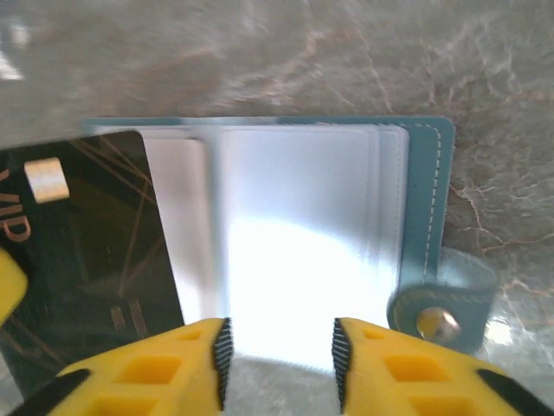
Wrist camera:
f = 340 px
Depth estimate for the spot at pixel (370, 169), please. -> around 108 millimeters
hey which is further back, the spot at pixel (521, 117) or the spot at pixel (119, 120) -> the spot at pixel (119, 120)
For my depth test, please say which of the spot at pixel (74, 287) and the spot at pixel (71, 119) is the farther object. -> the spot at pixel (71, 119)
depth from camera for the spot at pixel (69, 44) -> around 159 millimeters
How far away does the spot at pixel (352, 206) sit from the point where this was shot? -> around 113 millimeters
How far do you reckon the spot at pixel (521, 117) is from the spot at pixel (119, 120)? -> around 158 millimeters
